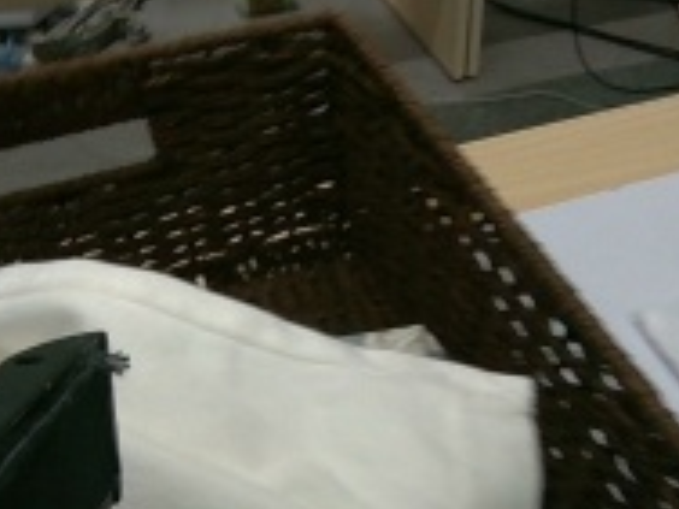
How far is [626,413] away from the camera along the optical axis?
22.6 cm

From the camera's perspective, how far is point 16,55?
1859 millimetres

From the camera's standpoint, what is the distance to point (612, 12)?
195.0cm

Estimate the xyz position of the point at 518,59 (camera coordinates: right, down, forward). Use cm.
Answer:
(40.5, -43.8, 179.7)

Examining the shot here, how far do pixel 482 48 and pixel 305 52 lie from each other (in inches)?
60.81

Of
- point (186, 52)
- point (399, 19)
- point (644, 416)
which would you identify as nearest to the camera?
point (644, 416)

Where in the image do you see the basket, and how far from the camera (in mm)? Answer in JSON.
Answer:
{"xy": [359, 117], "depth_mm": 358}

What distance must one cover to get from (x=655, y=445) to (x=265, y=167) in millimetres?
233

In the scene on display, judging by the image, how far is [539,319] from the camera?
260 millimetres

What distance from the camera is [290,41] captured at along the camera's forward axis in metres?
0.363

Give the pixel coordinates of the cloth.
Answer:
[323,481]

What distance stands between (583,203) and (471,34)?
1396 millimetres

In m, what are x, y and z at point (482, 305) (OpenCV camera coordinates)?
(0.054, 0.019, 0.295)

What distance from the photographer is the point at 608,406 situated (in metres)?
0.234

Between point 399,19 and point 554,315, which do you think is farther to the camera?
point 399,19

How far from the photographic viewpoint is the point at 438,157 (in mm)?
298

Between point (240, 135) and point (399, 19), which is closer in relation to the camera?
point (240, 135)

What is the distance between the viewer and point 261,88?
0.370 m

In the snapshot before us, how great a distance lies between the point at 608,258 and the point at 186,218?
0.212 m
